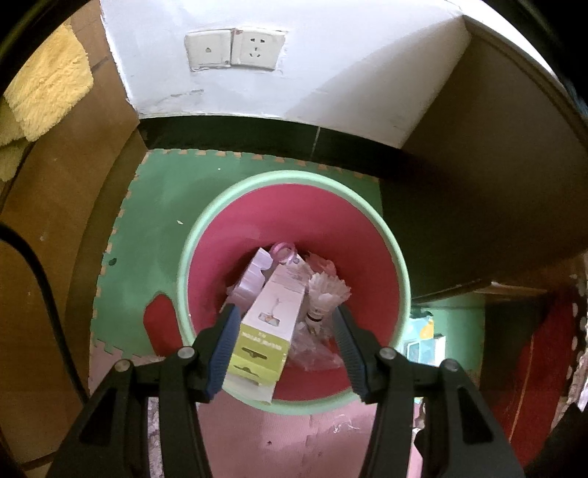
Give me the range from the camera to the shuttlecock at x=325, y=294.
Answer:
12.6 in
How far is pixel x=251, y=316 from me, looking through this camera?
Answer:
8.9 in
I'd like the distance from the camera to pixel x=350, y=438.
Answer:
14.4 in
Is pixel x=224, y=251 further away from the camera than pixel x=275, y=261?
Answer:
no
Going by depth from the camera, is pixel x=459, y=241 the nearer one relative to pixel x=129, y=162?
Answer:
yes
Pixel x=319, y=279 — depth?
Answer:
13.0 in
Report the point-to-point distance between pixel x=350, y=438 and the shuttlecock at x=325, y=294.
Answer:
14.9 in
